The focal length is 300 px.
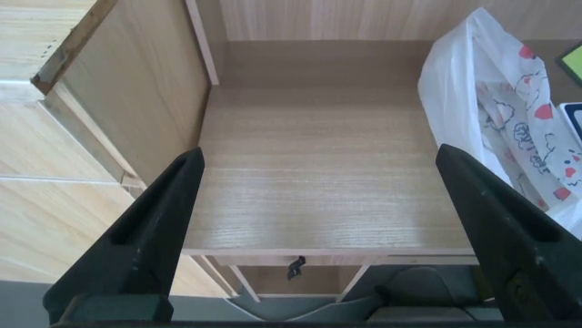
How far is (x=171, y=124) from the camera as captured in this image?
1.450 ft

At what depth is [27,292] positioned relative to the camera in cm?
106.8

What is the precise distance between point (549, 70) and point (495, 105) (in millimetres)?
217

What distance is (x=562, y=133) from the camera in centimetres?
41.4

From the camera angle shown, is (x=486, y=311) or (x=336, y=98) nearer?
(x=336, y=98)

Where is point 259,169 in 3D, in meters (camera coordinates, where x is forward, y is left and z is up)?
(0.476, 0.051, 0.002)

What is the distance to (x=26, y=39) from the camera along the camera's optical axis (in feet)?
0.81

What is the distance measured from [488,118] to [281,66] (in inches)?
15.81

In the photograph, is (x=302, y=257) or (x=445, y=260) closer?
(x=302, y=257)

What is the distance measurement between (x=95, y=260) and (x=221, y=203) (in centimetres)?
37.4

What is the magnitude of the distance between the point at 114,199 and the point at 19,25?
0.659 feet

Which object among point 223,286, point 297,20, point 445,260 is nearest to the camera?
point 445,260

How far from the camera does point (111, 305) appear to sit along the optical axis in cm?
6.4

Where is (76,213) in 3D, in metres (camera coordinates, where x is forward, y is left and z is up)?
(0.411, 0.299, -0.058)

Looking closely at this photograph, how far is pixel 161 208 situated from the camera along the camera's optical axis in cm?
9.3

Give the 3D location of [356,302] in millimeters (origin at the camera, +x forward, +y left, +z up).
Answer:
(1039, -223, -457)

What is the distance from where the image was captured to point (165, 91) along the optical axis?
1.360 ft

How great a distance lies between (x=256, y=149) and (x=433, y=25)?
0.47 meters

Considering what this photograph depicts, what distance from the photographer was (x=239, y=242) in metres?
0.41

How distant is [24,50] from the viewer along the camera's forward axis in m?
0.24

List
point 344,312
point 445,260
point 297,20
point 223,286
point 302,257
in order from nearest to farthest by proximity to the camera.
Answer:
point 302,257 < point 445,260 < point 297,20 < point 223,286 < point 344,312

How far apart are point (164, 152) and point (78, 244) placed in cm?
26.2

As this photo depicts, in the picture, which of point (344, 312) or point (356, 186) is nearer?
point (356, 186)
